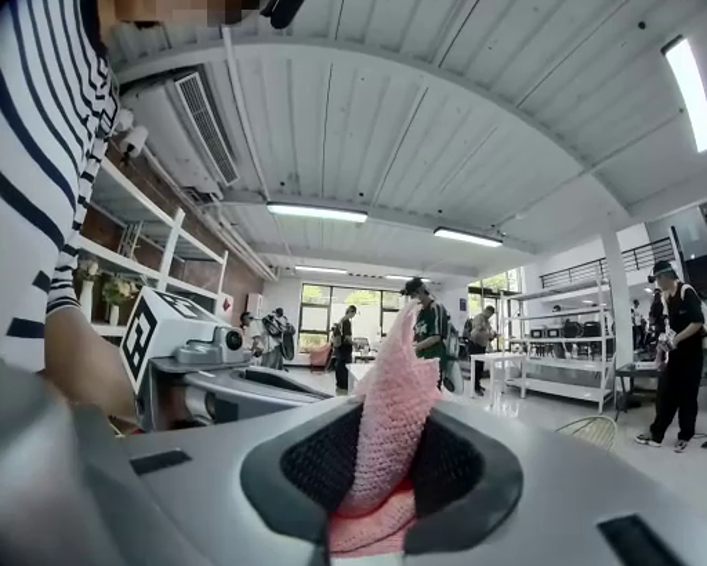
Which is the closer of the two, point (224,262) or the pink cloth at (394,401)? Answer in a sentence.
Between point (224,262) and the pink cloth at (394,401), the one more in the foreground is the pink cloth at (394,401).
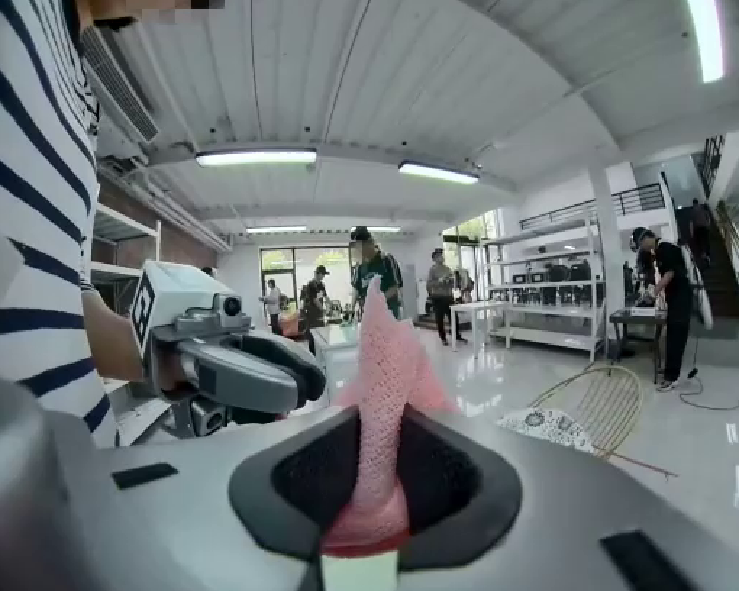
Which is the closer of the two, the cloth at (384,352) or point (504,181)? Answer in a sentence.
Between the cloth at (384,352) and point (504,181), the one more in the foreground is the cloth at (384,352).
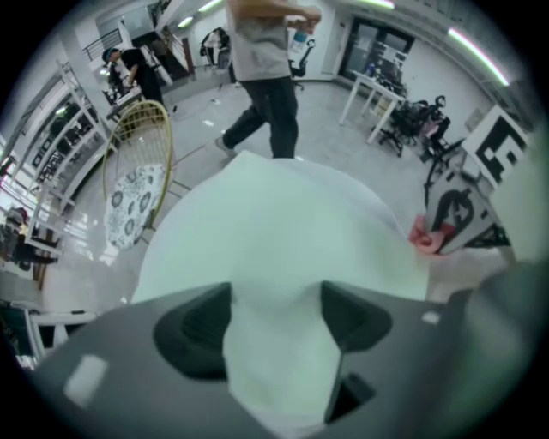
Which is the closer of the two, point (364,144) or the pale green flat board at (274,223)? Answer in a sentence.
Between point (364,144) and the pale green flat board at (274,223), the one more in the foreground is the pale green flat board at (274,223).
